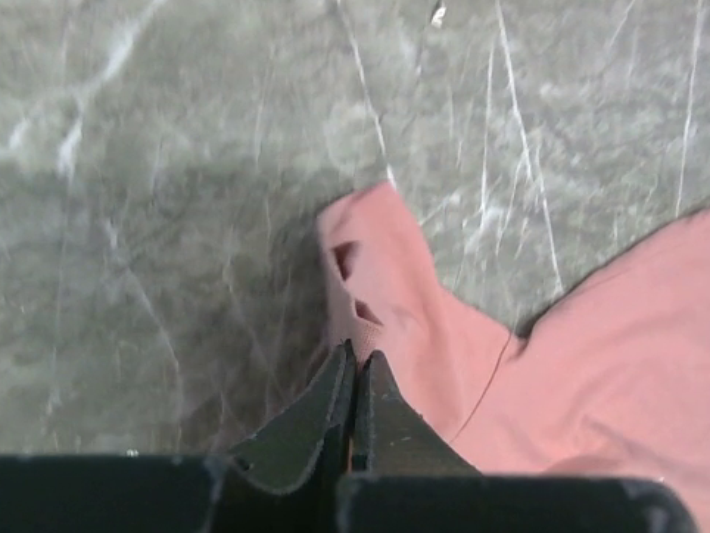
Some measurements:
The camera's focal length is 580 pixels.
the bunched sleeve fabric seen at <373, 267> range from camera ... 269 mm
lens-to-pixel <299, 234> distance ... 263 mm
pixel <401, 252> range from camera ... 280 mm
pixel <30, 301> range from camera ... 211 mm
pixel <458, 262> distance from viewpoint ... 310 mm
